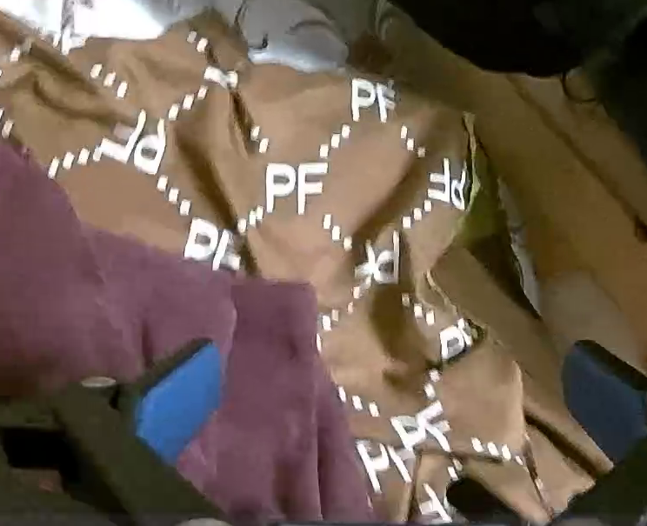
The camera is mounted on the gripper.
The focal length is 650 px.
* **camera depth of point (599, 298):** 47.7 cm
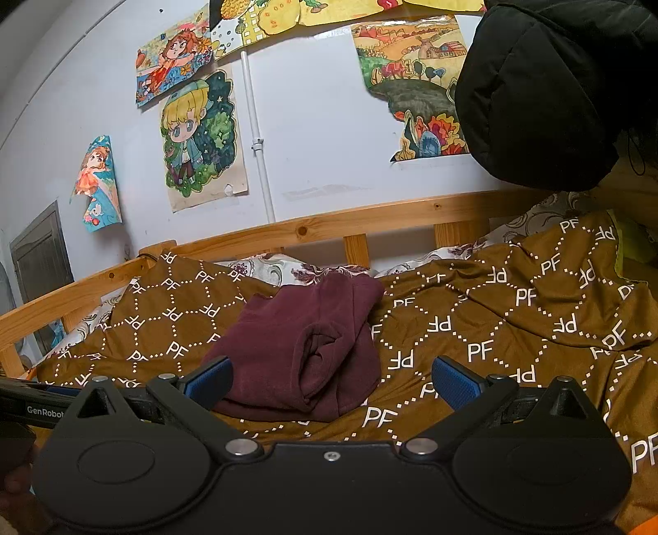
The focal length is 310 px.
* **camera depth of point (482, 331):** 34.2 cm
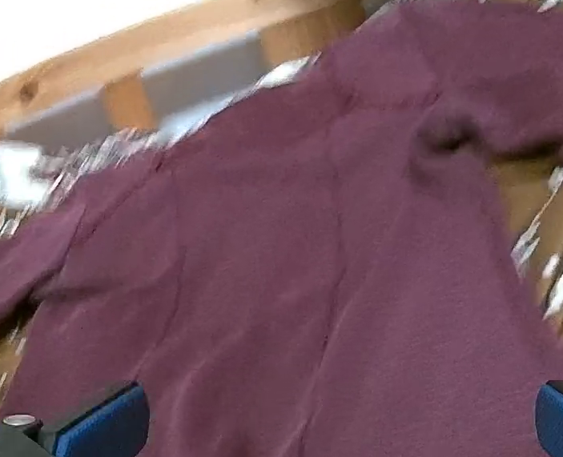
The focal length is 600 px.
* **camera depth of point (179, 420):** 29.0 cm
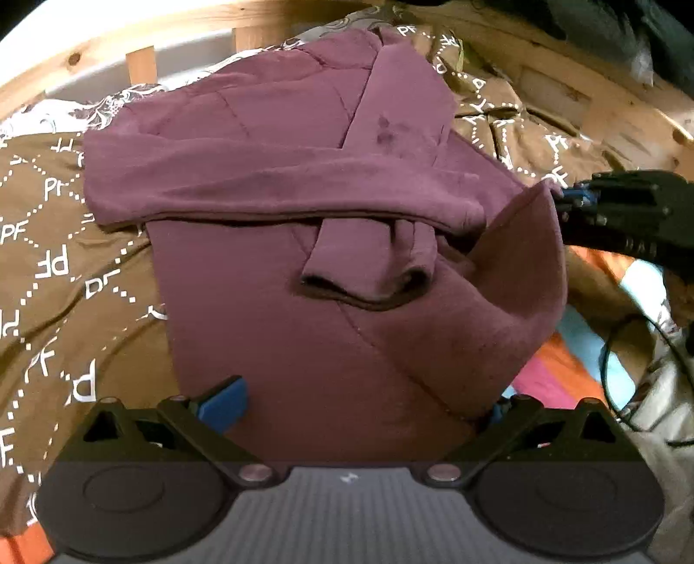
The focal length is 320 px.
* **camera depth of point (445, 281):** 19.1 cm
